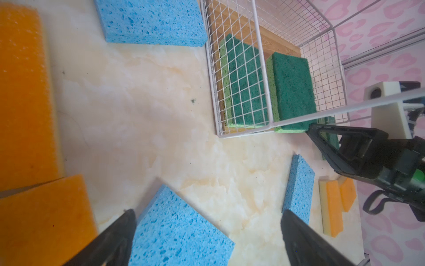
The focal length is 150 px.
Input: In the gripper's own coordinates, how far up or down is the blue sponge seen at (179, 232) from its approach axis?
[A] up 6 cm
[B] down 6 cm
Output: [B]
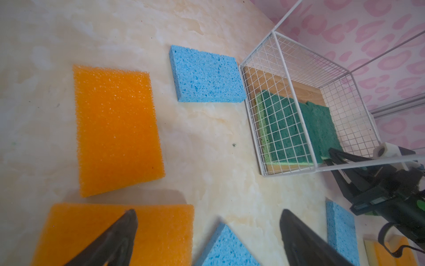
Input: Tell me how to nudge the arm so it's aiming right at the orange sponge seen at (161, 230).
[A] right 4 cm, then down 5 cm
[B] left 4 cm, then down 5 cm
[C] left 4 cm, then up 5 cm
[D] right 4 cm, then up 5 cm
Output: [B]
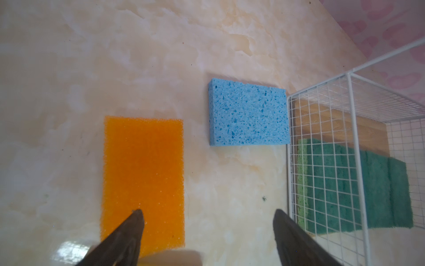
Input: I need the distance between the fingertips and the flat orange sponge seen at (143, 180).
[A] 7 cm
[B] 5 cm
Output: [A]
